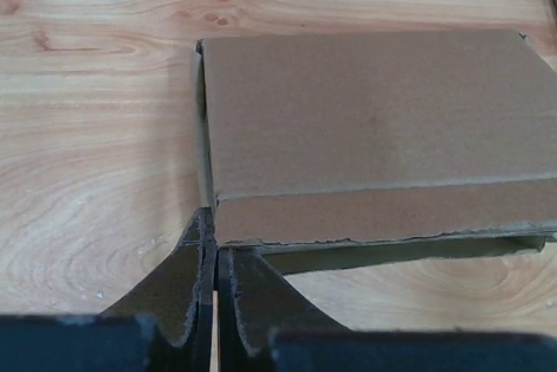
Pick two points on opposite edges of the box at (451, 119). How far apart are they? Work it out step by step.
Actual size ≈ 9.5 cm
Opposite edges: (449, 32), (456, 256)
Size in the image = √((456 - 449)² + (256 - 32)²) = 224 px
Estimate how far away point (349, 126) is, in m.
0.160
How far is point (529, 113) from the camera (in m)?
0.162
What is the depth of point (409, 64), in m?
0.192
